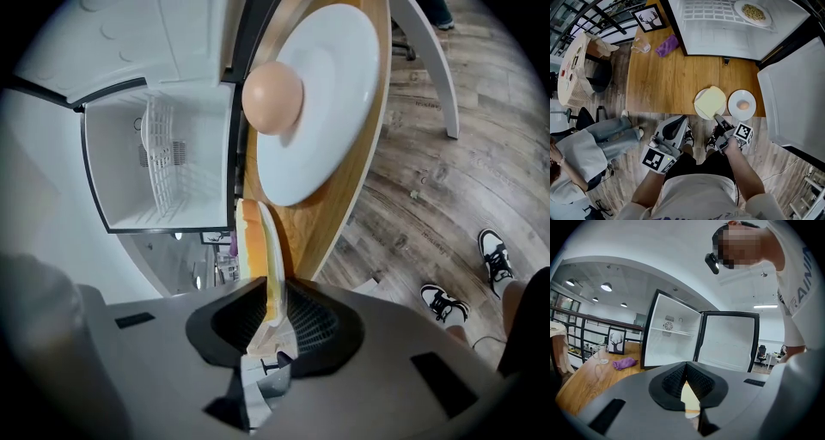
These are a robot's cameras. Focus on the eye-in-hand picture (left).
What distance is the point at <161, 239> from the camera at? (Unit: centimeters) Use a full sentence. In this image, the depth of the point at <161, 239> is roughly 303 centimeters.
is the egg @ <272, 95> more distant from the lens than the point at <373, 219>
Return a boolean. False
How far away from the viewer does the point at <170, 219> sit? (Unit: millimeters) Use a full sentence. The point at <170, 219> appears at a camera distance of 347 millimeters.
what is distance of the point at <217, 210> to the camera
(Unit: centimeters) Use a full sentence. In this image, the depth of the point at <217, 210> is roughly 44 centimeters.
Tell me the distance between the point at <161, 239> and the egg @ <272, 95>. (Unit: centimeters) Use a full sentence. The distance separating the point at <161, 239> and the egg @ <272, 95> is roughly 448 centimeters.
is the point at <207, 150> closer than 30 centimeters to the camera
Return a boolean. False
